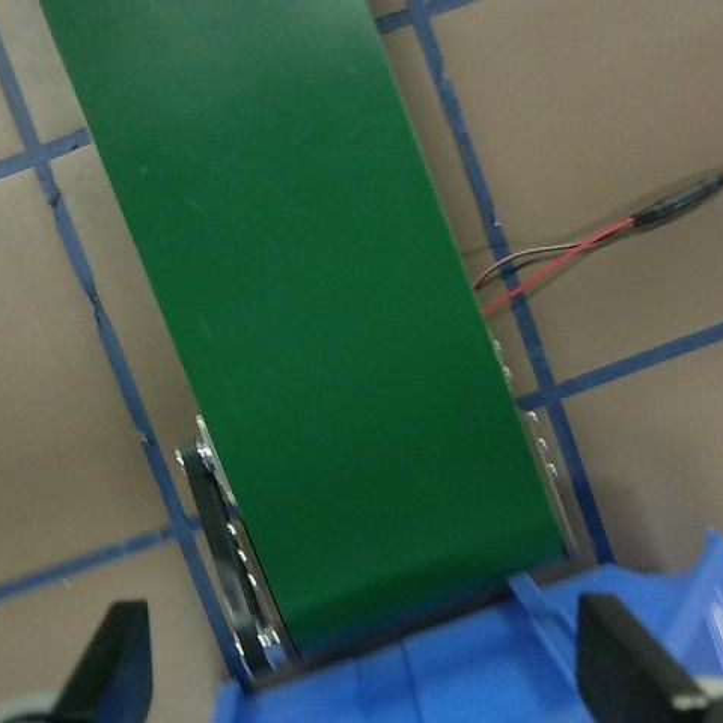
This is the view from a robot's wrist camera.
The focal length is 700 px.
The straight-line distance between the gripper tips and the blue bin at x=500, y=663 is 23.8 centimeters.
